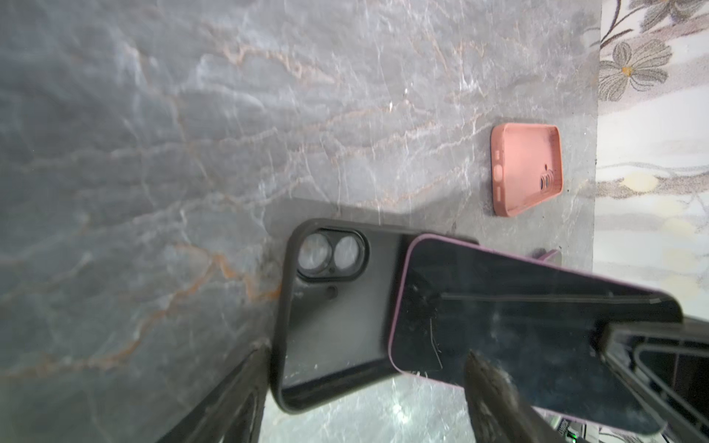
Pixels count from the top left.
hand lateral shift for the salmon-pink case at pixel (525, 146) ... Right 16 centimeters
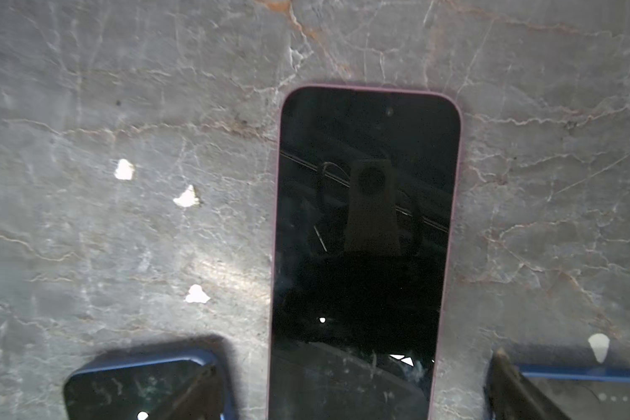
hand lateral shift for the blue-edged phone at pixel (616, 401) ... Right 11 centimeters
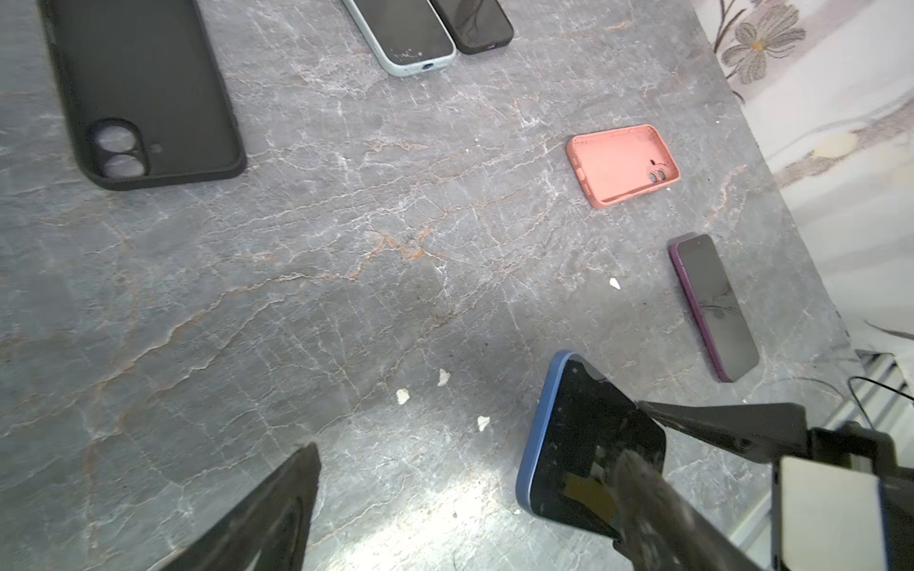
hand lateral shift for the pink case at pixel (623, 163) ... Right 18 centimeters
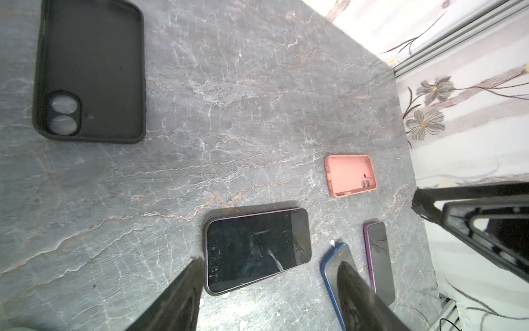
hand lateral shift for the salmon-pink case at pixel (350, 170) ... Right 17 centimeters
